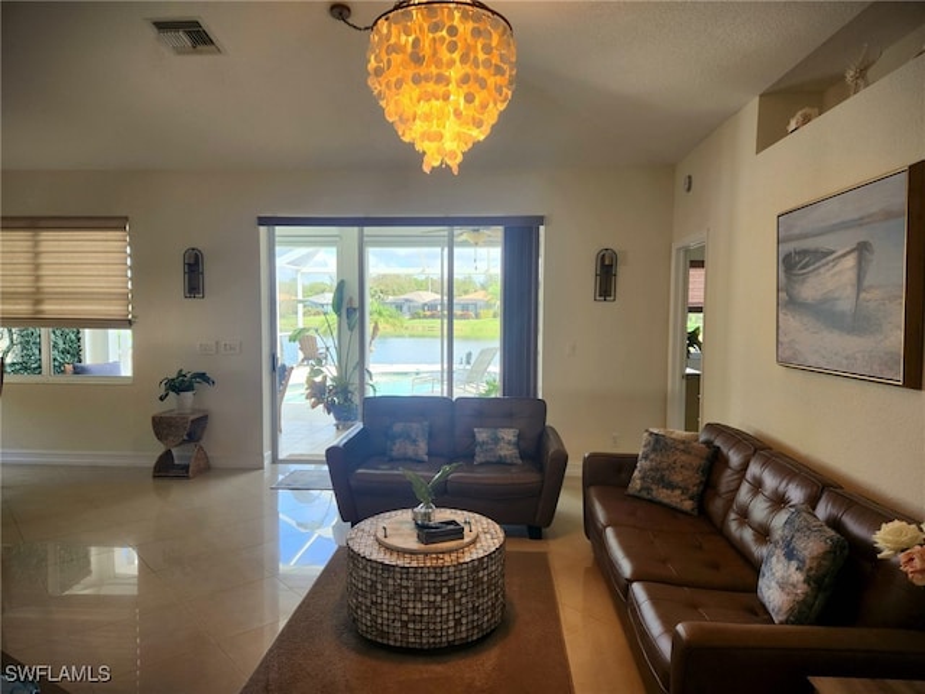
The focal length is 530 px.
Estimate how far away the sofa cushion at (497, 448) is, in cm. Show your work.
Opposite edges: (474, 448), (519, 448)
True size ≈ 31.9 cm
Apparent size = 519 - 474 = 45 px
Depth = focal length · true size / apparent size = 530 · 31.9 / 45 = 375.7 cm
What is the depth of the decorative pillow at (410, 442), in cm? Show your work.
Opposite edges: (387, 442), (428, 442)
True size ≈ 30.0 cm
Apparent size = 428 - 387 = 41 px
Depth = focal length · true size / apparent size = 530 · 30.0 / 41 = 387.8 cm
